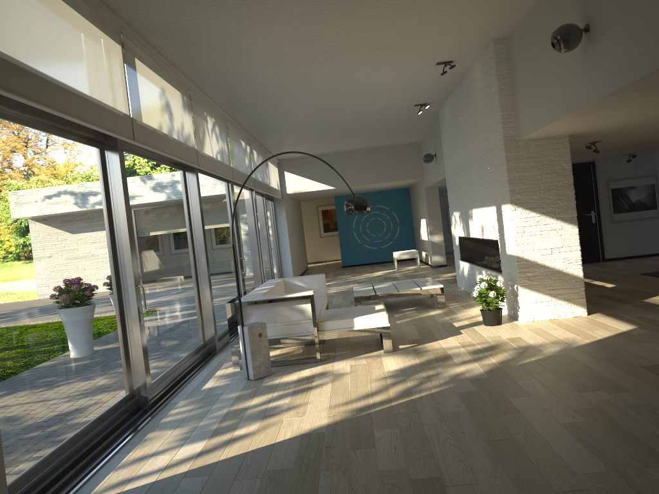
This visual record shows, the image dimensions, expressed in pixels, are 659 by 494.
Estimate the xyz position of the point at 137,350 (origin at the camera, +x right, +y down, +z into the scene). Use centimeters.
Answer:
(-150, 86, 445)

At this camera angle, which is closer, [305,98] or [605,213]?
[305,98]

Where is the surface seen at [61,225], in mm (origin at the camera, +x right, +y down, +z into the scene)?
(-1728, -92, 3679)

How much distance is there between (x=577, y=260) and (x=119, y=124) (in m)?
4.74

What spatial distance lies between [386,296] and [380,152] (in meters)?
6.74

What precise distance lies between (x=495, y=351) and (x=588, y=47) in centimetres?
259

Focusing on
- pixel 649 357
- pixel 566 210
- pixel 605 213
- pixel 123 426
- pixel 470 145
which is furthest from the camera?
pixel 605 213

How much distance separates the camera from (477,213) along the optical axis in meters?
7.70

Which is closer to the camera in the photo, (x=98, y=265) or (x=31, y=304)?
(x=31, y=304)

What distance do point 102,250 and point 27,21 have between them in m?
1.71

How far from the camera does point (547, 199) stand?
6.11 meters

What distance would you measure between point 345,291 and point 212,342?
5.04 metres

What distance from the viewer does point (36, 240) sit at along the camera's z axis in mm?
3370

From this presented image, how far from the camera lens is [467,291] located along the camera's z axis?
29.6 feet

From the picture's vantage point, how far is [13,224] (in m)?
3.16

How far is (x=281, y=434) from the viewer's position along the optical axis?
357 cm

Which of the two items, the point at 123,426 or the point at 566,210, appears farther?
the point at 566,210

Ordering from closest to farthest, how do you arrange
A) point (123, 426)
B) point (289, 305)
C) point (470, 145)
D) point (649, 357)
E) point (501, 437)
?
point (501, 437), point (123, 426), point (649, 357), point (289, 305), point (470, 145)

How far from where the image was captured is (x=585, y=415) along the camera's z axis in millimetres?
3308

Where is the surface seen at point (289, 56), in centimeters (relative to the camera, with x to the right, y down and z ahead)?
(-41, -188, 586)

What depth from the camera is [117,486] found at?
306cm

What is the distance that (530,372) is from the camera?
4.30 metres

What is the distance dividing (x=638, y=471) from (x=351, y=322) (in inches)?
123
